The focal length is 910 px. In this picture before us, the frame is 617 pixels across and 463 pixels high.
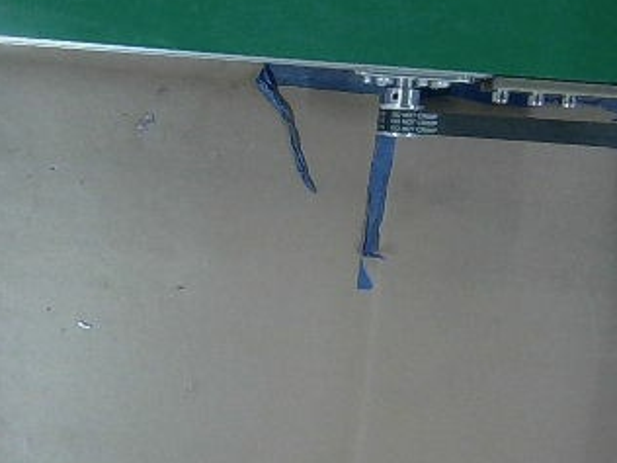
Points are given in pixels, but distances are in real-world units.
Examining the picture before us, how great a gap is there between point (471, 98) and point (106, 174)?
18.1 centimetres

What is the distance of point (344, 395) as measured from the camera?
0.46 meters

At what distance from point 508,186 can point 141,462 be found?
0.23 meters

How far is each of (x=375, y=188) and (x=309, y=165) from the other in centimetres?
3.5

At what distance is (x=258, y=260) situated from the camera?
0.45m

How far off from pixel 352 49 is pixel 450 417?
20.0 centimetres

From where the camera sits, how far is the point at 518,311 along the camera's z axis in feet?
1.50

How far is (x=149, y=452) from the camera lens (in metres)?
0.47

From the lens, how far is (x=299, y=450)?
0.47 metres

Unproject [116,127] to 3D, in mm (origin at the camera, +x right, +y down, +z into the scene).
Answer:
(-95, -51, 445)

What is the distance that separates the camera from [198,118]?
445 millimetres

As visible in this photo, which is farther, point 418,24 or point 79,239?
point 79,239

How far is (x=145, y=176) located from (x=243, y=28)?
110 millimetres

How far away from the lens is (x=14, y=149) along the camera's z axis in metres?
0.45

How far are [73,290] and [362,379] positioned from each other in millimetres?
153

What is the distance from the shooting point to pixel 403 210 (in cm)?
45.2

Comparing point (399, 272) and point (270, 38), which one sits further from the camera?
point (399, 272)

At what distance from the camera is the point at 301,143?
1.467 feet

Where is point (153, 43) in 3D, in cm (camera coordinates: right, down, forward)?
(-6.3, -7.7, 37.1)

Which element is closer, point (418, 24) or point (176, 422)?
point (418, 24)

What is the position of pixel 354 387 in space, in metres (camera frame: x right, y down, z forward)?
(0.023, 0.080, 0.462)
